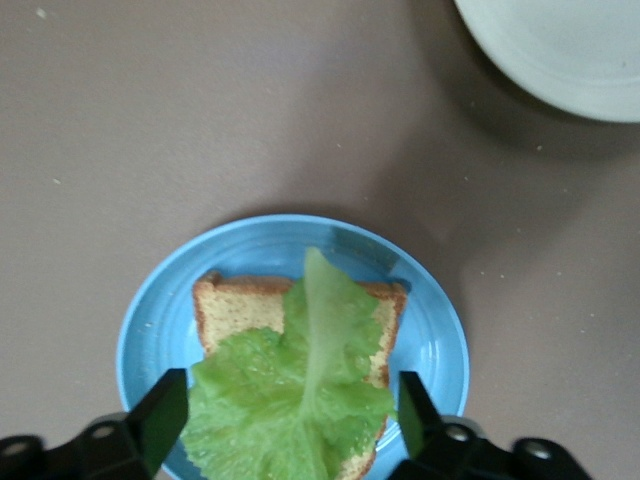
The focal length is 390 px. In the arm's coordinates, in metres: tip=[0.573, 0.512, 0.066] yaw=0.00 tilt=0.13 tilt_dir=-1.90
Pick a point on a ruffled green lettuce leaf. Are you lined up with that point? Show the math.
Ruffled green lettuce leaf: pixel (301, 391)
Where the gripper would land: (296, 382)
Gap right in the image ≈ 0.003 m
Gap up in the image ≈ 0.004 m
Image right, in the arm's axes = (cos(yaw), sin(yaw)) = (cos(0.00), sin(0.00)) = (1.000, 0.000)
Image up, in the arm's axes = (-sin(yaw), cos(yaw)) = (0.000, 1.000)
Move = gap right × image right + gap up × image up = 0.003 × (1.000, 0.000) + 0.004 × (0.000, 1.000) = (0.003, 0.004) m
Goal = tip + move = (0.573, 0.512) + (0.003, 0.004) = (0.576, 0.516) m
Length of the move = √(0.003² + 0.004²) = 0.005 m
Lined up (within 0.02 m)? 0.005 < 0.02, so yes
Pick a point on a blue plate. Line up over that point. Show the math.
Blue plate: pixel (161, 320)
Where the gripper would land: (296, 382)
Gap right in the image ≈ -0.081 m
Gap up in the image ≈ 0.003 m
Image right, in the arm's axes = (cos(yaw), sin(yaw)) = (cos(0.00), sin(0.00)) = (1.000, 0.000)
Image up, in the arm's axes = (-sin(yaw), cos(yaw)) = (0.000, 1.000)
Move = gap right × image right + gap up × image up = -0.081 × (1.000, 0.000) + 0.003 × (0.000, 1.000) = (-0.081, 0.003) m
Goal = tip + move = (0.573, 0.512) + (-0.081, 0.003) = (0.492, 0.515) m
Length of the move = √((-0.081)² + 0.003²) = 0.081 m
Lined up already (within 0.02 m)? 0.081 ≥ 0.02, so no
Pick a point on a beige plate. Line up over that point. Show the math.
Beige plate: pixel (560, 51)
Where the gripper would land: (296, 382)
Gap right in the image ≈ 0.125 m
Gap up in the image ≈ 0.141 m
Image right, in the arm's axes = (cos(yaw), sin(yaw)) = (cos(0.00), sin(0.00)) = (1.000, 0.000)
Image up, in the arm's axes = (-sin(yaw), cos(yaw)) = (0.000, 1.000)
Move = gap right × image right + gap up × image up = 0.125 × (1.000, 0.000) + 0.141 × (0.000, 1.000) = (0.125, 0.141) m
Goal = tip + move = (0.573, 0.512) + (0.125, 0.141) = (0.698, 0.653) m
Length of the move = √(0.125² + 0.141²) = 0.188 m
Lined up already (within 0.02 m)? 0.188 ≥ 0.02, so no
